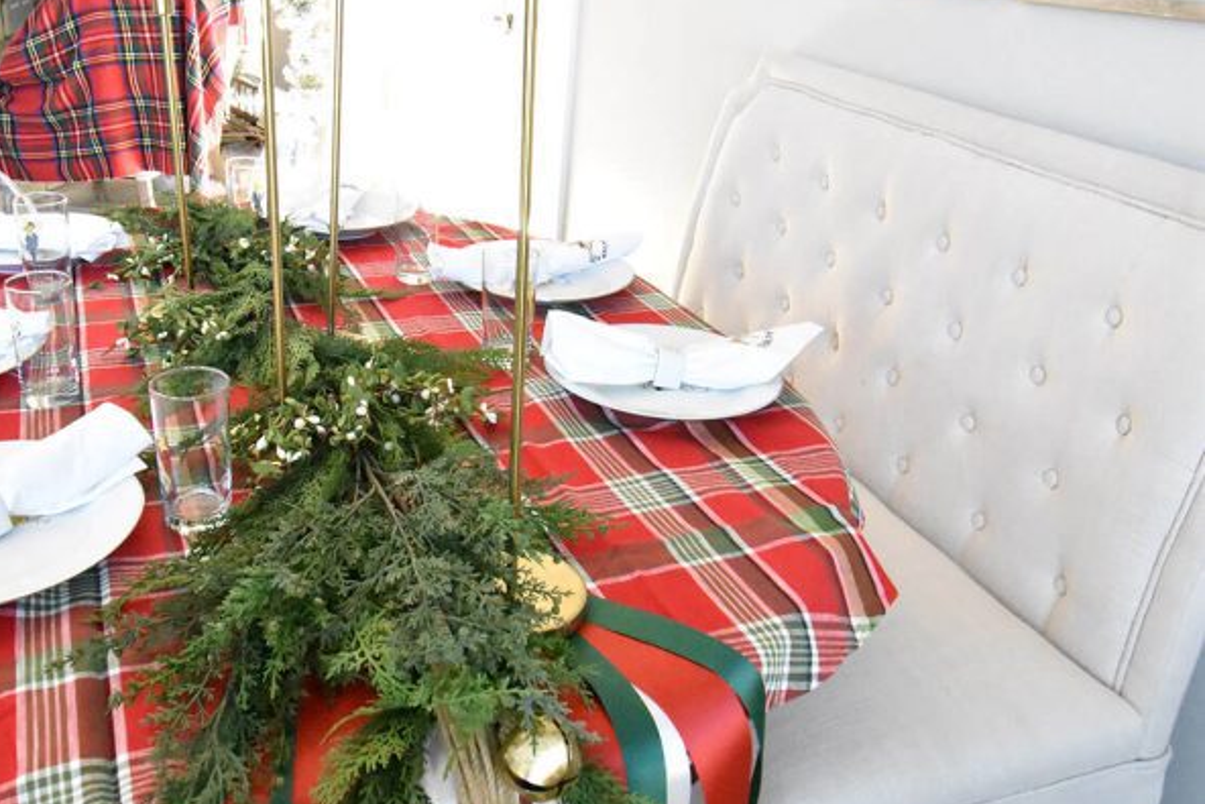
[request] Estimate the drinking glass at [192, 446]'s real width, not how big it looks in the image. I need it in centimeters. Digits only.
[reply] 6.4
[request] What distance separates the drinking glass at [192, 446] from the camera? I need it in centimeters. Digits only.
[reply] 150.4
